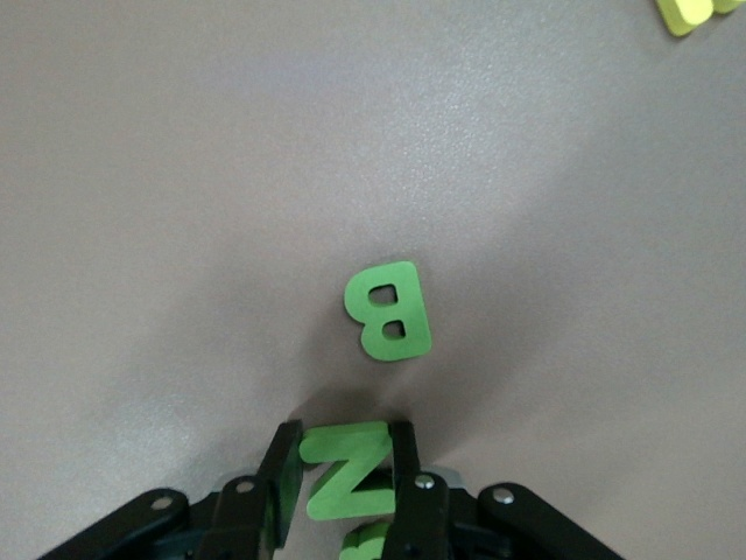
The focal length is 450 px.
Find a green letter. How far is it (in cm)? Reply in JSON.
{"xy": [385, 347], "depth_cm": 14.6}
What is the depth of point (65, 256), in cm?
15.6
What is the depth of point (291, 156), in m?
0.15
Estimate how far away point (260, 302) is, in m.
0.15
